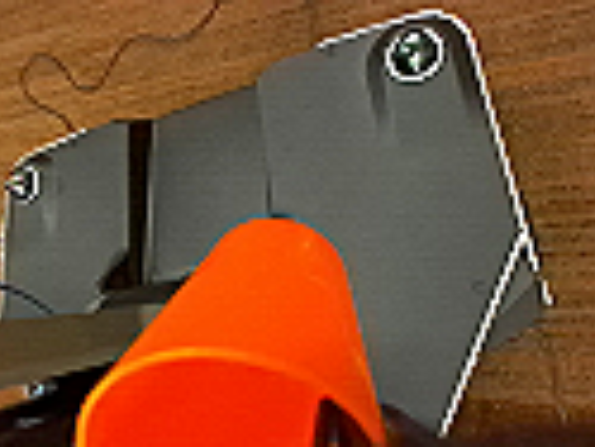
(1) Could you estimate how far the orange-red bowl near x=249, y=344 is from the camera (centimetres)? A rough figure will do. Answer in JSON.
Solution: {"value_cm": 9}
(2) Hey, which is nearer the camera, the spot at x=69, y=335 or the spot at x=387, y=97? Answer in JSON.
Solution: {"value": "spot at x=69, y=335"}
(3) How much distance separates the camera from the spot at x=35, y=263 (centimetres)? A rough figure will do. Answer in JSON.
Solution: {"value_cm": 57}
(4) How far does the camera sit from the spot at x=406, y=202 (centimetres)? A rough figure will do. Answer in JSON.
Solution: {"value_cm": 41}
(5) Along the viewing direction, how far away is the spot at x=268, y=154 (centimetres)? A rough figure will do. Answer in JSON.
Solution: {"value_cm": 47}
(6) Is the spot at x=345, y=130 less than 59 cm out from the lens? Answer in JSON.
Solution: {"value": true}
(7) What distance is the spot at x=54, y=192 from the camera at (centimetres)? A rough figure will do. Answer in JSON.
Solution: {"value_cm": 58}
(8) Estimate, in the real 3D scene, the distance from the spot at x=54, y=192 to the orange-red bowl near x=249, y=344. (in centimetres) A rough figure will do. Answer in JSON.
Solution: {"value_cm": 59}
